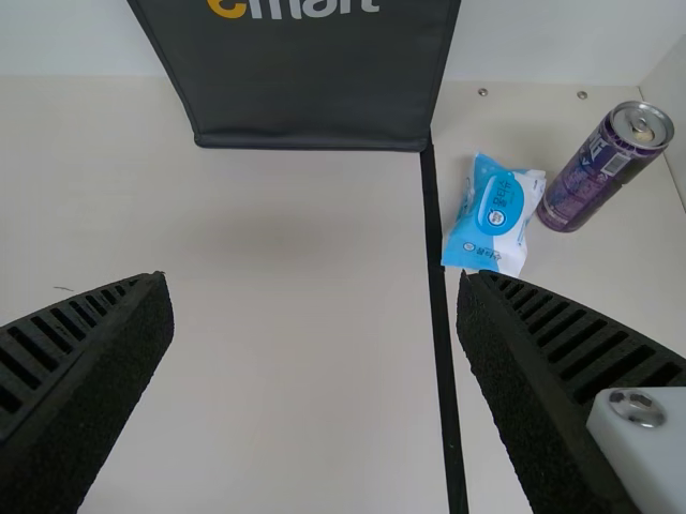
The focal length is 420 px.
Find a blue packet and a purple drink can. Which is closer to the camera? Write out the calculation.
Blue packet: at (501, 198), depth ≈ 44.5 cm
Purple drink can: at (632, 136), depth ≈ 36.2 cm
Depths: 36.2 < 44.5
Answer: purple drink can
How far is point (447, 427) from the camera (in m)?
0.399
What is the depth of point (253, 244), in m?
0.480
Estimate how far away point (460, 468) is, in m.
0.383
